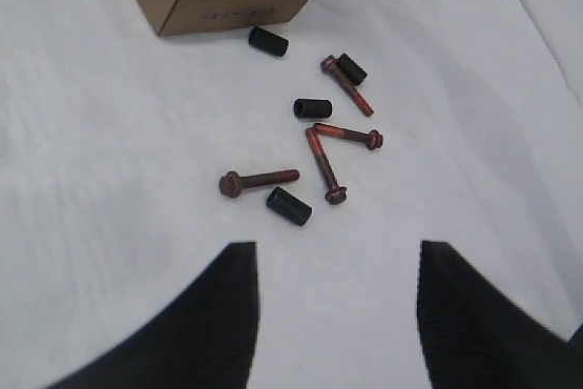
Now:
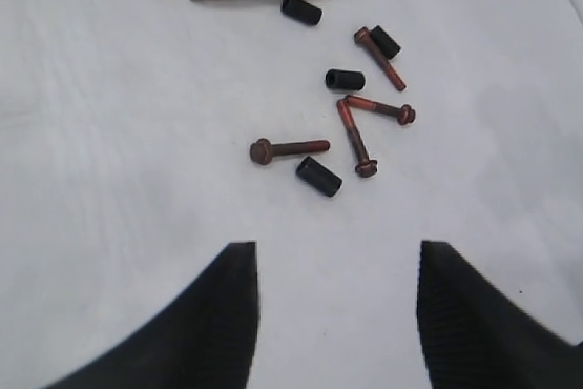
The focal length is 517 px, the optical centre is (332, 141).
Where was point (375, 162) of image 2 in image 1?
[344, 189]
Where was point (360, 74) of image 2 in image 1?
[328, 101]
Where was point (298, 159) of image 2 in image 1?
[268, 190]
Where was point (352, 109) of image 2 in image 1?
[320, 137]
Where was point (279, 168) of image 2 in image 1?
[249, 200]
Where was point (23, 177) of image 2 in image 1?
out of view
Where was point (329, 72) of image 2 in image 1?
[296, 101]
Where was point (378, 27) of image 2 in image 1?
[344, 55]
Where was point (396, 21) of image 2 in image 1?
[362, 49]
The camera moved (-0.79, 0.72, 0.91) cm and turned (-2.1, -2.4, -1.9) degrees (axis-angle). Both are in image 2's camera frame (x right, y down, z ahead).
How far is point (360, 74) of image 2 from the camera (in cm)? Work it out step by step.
In image 1: (328, 101)
Lens distortion: small
Without the rotation = (328, 101) rotated by (2.1, 2.4, 1.9) degrees = (351, 82)
Parallax in x = 351 - 360 = -9 px, too small to triangulate
Estimated depth: about 46.6 cm
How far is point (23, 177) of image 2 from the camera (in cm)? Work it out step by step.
In image 1: out of view, so can't triangulate
Estimated depth: about 29.4 cm
